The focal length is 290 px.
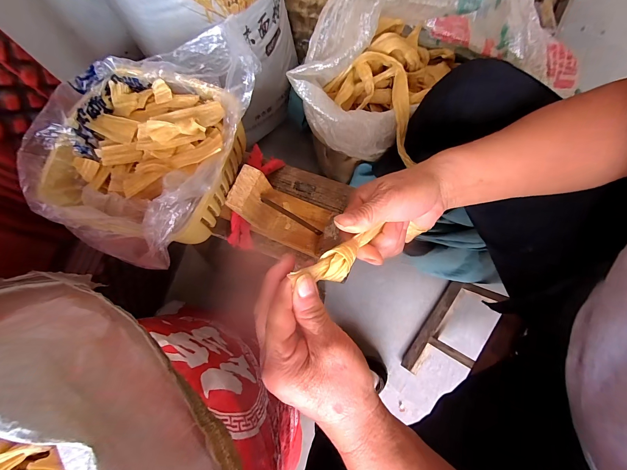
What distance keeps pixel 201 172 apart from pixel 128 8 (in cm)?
37.2

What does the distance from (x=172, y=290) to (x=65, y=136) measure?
47.0 cm

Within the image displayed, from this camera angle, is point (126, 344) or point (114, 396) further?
point (126, 344)

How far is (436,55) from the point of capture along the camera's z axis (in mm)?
600

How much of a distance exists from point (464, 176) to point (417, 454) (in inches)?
9.15

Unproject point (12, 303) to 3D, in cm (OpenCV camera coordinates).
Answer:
(-22.6, 5.2, 21.6)

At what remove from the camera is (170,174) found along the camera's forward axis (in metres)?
0.280

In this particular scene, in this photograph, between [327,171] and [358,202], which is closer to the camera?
[358,202]

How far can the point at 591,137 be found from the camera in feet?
0.853

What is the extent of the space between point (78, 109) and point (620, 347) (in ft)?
1.818

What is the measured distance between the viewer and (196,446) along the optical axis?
20.2 centimetres

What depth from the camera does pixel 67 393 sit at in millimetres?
140

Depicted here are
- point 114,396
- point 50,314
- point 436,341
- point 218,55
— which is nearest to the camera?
point 114,396

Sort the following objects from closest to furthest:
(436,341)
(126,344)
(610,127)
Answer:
(126,344) → (610,127) → (436,341)

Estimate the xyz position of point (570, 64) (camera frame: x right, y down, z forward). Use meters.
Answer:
(0.362, -0.241, 0.407)

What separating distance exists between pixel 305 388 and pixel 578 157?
1.041 feet

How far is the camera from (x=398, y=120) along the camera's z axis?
1.441ft

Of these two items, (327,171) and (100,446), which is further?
(327,171)

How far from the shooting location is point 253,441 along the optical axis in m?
0.272

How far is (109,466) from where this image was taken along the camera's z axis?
4.81 inches

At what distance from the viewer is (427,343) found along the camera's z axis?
64.5 cm

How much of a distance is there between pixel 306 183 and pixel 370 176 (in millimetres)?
211

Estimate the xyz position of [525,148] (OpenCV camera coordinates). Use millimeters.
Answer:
(199, -81, 270)
